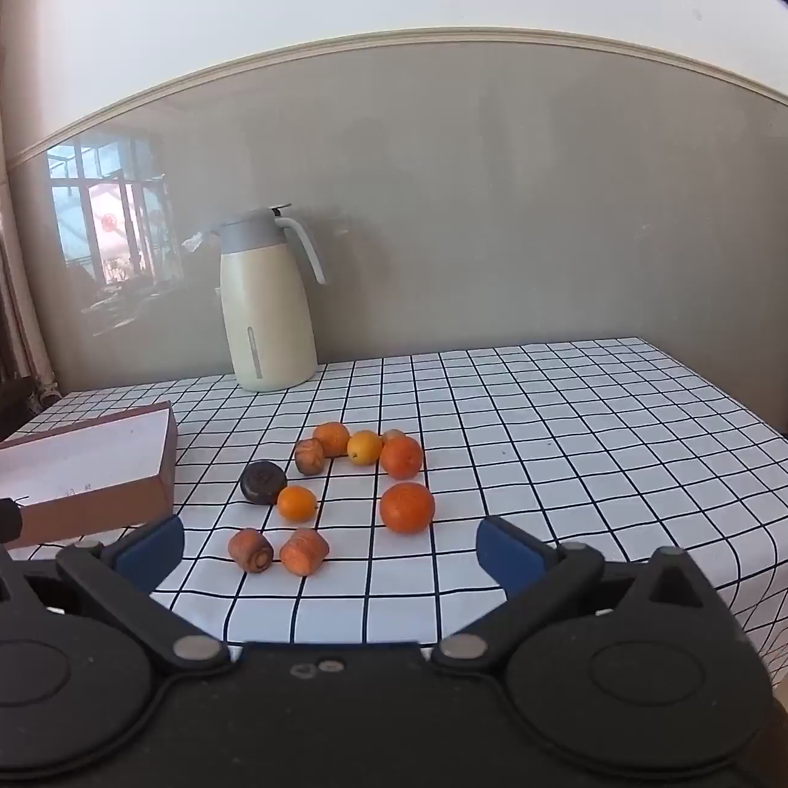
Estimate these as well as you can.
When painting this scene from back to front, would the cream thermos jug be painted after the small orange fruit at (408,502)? No
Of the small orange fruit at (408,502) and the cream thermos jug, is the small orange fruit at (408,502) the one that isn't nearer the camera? No
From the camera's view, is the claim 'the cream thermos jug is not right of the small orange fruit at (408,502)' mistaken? No
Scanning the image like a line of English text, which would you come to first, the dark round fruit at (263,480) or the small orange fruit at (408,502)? The dark round fruit
